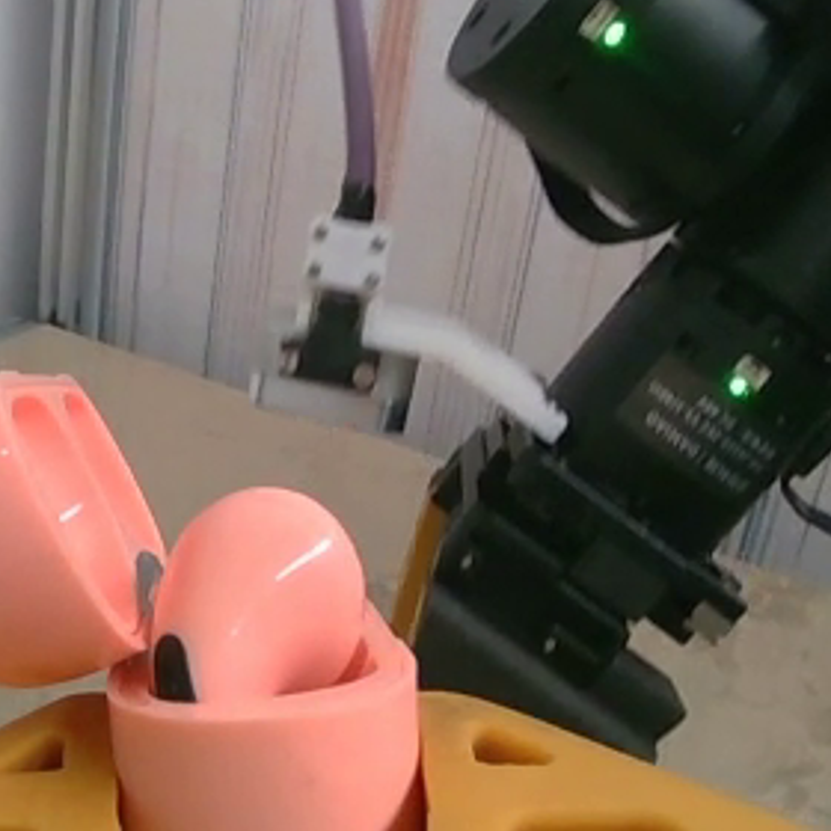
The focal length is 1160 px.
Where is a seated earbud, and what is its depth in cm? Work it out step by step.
Position in the image: (262, 583)
Opposite edges: (155, 596), (363, 596)
Span in the image = 363 − 155 = 208 px
True span ≈ 1.6 cm
Distance = focal length × true span / span in the image = 1160 × 1.6 / 208 = 8.9 cm
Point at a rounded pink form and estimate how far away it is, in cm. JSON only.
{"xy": [13, 514], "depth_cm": 8.4}
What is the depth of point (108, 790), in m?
0.08
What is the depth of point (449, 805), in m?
0.07
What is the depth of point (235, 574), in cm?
8.4
